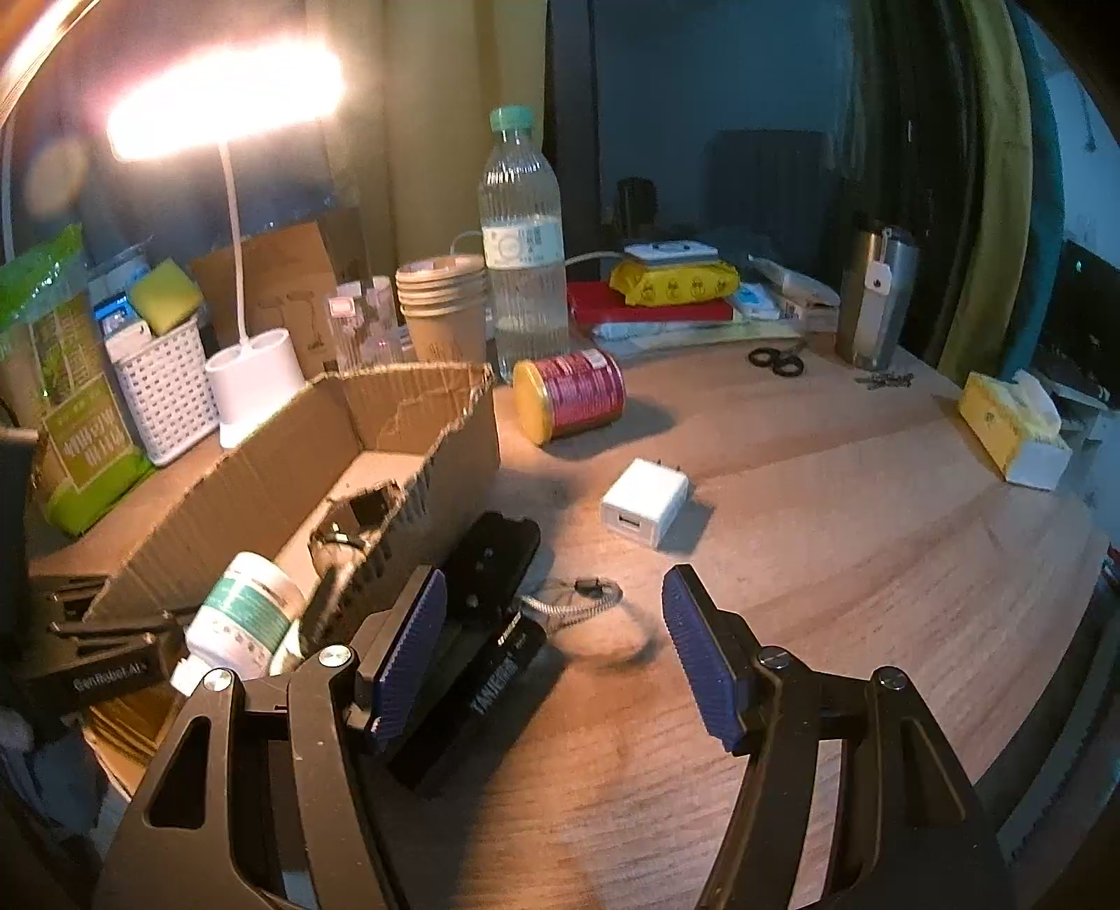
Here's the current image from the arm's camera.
will need to grip the charger, how wide is it
Answer in a sentence. If something is missing from the image, reply "absent". The physical width of the charger comes out to 38 mm.
